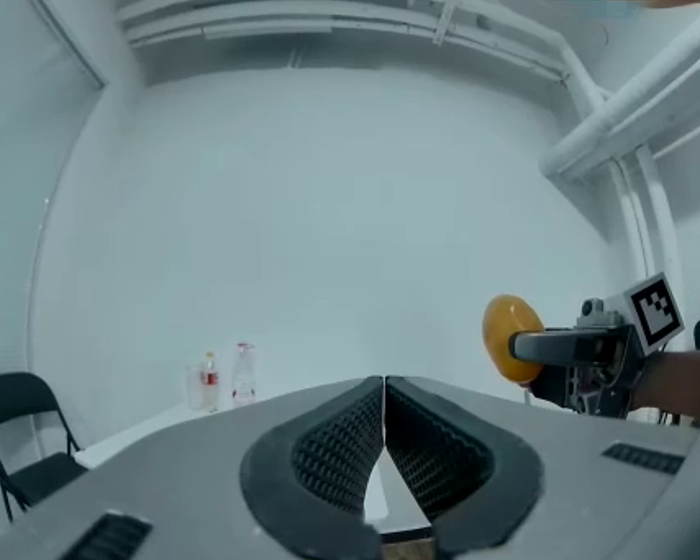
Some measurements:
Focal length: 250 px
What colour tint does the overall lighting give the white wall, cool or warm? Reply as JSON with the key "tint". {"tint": "cool"}
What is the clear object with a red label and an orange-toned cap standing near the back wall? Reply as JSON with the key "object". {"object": "bottle"}
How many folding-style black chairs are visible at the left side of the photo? There is one black chair.
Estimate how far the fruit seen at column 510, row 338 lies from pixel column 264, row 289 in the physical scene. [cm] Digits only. 105.0
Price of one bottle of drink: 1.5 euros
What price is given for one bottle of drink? 1.5 euros
